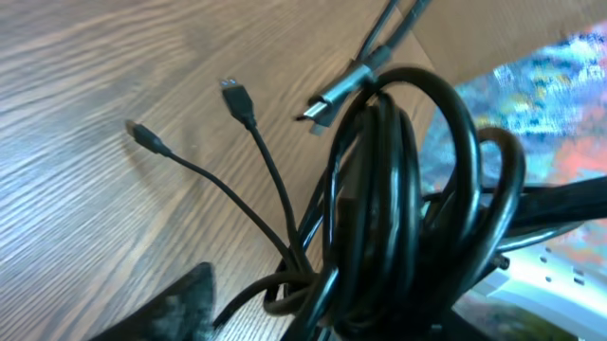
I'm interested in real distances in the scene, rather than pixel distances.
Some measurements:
The segment joining pixel <229, 173> and pixel <263, 217> has a length of 5.9 cm.
Measured from the camera, the farther of pixel <254, 261> and pixel <174, 264> is pixel <254, 261>.
The segment joining pixel <109, 76> and pixel <254, 261> has a length of 22.0 cm.
By my estimate, pixel <447, 324> is 6.2 cm from the camera.
The z-distance from the camera to pixel <229, 173> is 32.3 cm.
